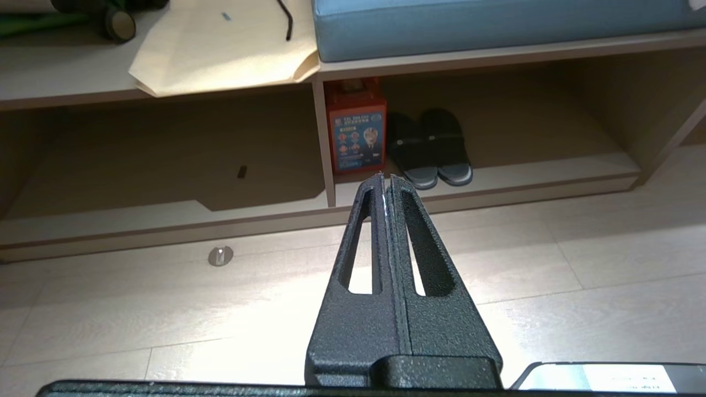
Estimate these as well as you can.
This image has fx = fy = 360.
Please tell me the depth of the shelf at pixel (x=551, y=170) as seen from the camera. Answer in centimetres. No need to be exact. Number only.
91

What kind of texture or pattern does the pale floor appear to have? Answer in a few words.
light wood-grain planks

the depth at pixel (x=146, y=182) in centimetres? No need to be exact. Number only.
92

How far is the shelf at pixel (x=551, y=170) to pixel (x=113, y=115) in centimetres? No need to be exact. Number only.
126

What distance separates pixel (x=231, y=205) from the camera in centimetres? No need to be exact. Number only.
87

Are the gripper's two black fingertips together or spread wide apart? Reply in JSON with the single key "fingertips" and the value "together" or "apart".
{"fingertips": "together"}

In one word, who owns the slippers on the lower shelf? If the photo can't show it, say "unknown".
Unknown

